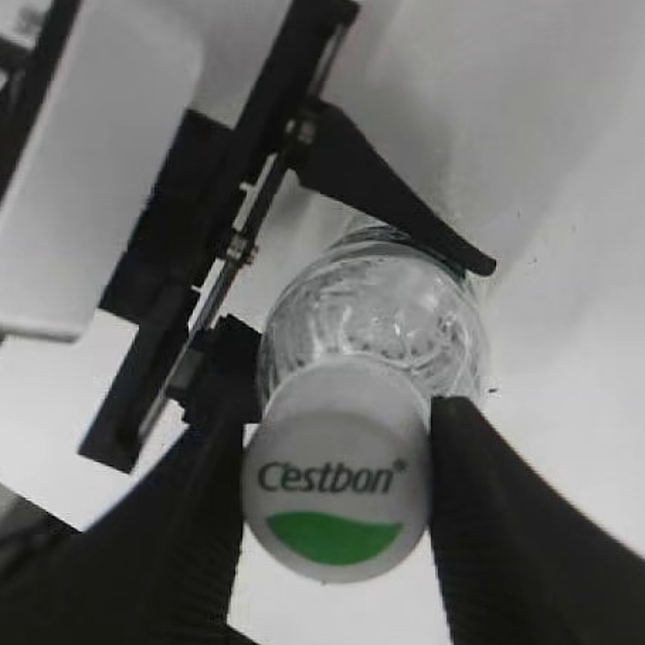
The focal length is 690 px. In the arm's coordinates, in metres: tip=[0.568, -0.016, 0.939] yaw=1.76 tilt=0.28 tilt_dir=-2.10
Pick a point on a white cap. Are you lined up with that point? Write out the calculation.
White cap: at (336, 488)
Going straight down, the gripper lands at: (340, 450)
Offset right in the picture ≈ 0.003 m
Offset up in the picture ≈ 0.004 m
Picture right, in the arm's axes = (cos(yaw), sin(yaw)) = (cos(1.76), sin(1.76)) = (-0.188, 0.982)
Picture up, in the arm's axes = (-sin(yaw), cos(yaw)) = (-0.982, -0.188)
Move = offset right · picture right + offset up · picture up = 0.003 · (-0.188, 0.982) + 0.004 · (-0.982, -0.188) = (-0.004, 0.002) m
New position = tip + move = (0.568, -0.016) + (-0.004, 0.002) = (0.564, -0.014) m
Distance to move = √((-0.004)² + 0.002²) = 0.004 m
Lined up (within 0.02 m)? 0.004 < 0.02, so yes
